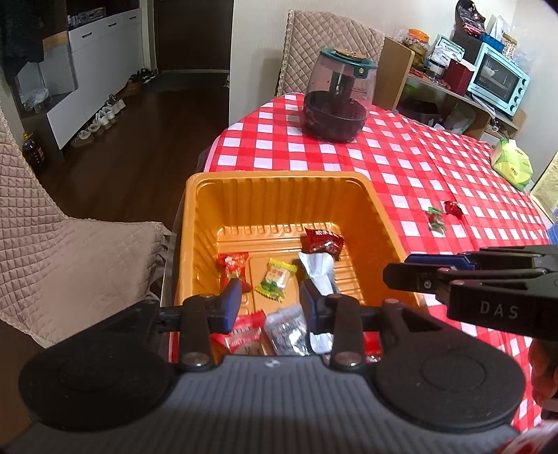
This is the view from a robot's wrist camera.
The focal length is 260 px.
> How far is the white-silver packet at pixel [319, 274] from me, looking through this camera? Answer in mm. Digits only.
262
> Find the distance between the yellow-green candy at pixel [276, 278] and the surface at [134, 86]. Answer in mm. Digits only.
2713
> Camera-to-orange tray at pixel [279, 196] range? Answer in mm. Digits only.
305
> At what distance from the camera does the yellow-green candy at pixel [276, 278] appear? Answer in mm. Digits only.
268
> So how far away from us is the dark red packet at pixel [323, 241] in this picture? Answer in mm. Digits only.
301
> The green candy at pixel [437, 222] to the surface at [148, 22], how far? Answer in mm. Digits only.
3185
